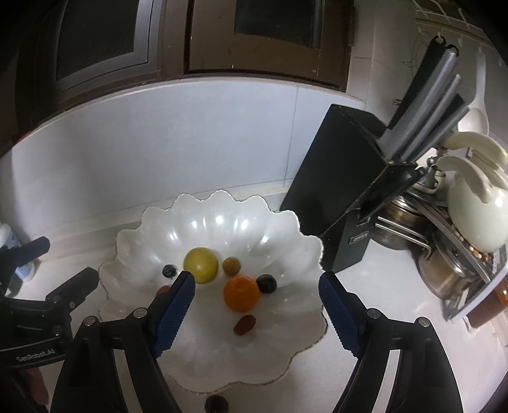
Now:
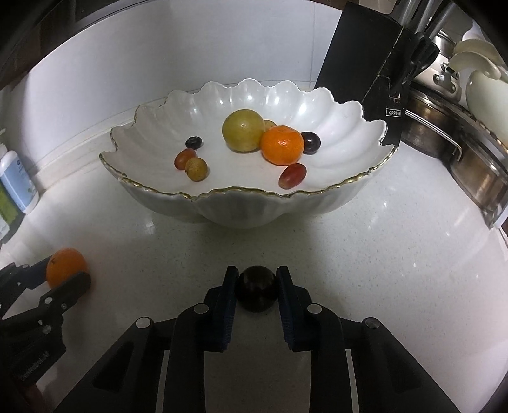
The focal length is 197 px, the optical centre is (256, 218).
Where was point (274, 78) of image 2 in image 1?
[247, 182]
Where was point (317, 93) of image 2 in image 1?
[285, 218]
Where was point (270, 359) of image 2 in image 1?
out of view
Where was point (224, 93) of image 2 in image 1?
[197, 212]
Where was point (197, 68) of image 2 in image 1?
[170, 177]
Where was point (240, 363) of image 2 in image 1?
out of view
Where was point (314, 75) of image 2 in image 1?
[290, 172]
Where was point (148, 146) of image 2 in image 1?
[131, 277]
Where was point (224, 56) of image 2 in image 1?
[196, 165]
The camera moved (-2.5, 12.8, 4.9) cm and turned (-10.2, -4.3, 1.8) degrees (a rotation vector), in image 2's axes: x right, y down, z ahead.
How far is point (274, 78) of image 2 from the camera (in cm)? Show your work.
In image 1: (247, 182)
Lens distortion: too large to triangulate
Depth ≈ 29.0 cm
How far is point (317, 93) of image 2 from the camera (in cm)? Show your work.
In image 1: (285, 218)
Lens distortion: too large to triangulate
Depth ≈ 23.2 cm
